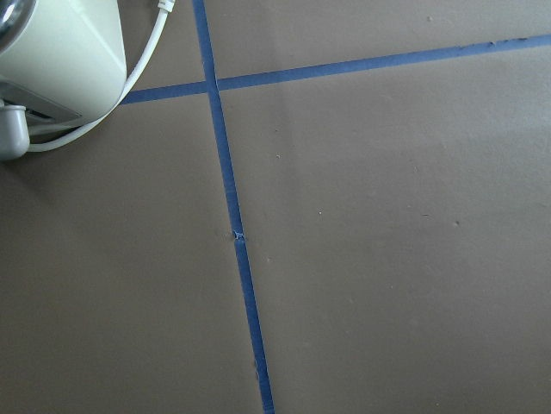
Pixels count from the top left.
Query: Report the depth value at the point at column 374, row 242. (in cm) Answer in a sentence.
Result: Along the camera's viewing axis, the point at column 374, row 242 is 37.0 cm out.
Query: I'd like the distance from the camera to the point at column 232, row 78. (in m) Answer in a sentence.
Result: The estimated depth of the point at column 232, row 78 from the camera is 0.349 m.
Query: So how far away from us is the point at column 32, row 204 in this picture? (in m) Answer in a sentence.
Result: Measured from the camera, the point at column 32, row 204 is 0.333 m away.
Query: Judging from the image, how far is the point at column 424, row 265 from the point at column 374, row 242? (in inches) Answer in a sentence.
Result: The vector from the point at column 424, row 265 to the point at column 374, row 242 has a length of 2.1 in.
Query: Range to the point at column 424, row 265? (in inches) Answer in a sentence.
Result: From the viewpoint of this photo, the point at column 424, row 265 is 14.8 in away.
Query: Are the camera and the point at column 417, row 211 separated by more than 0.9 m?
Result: no
